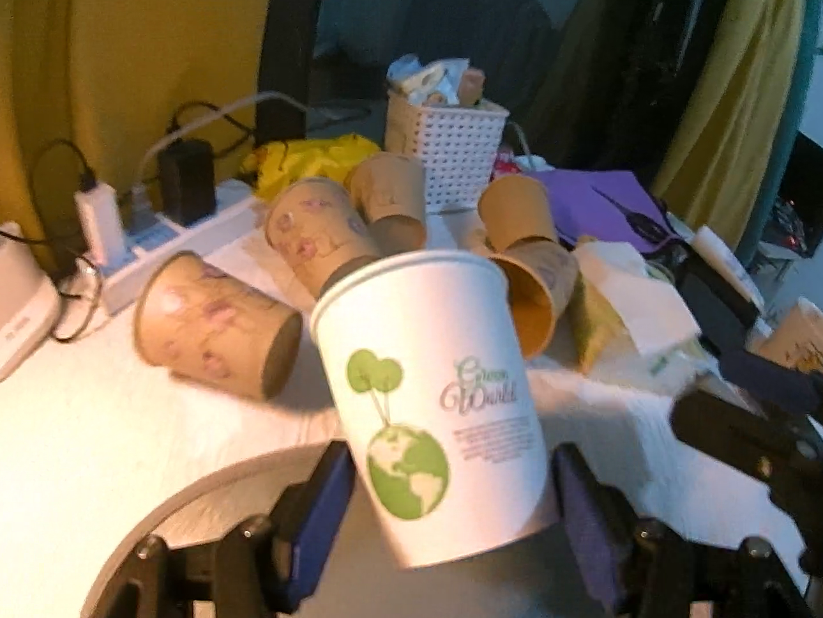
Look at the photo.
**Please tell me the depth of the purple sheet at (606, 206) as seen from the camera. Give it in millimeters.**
I'd estimate 411 mm.

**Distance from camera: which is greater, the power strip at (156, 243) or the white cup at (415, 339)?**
It's the power strip.

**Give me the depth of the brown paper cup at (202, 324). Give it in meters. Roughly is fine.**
Somewhere near 0.17 m.

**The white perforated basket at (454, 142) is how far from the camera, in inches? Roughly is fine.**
About 13 in from the camera.

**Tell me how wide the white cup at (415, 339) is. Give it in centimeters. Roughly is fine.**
roughly 6 cm

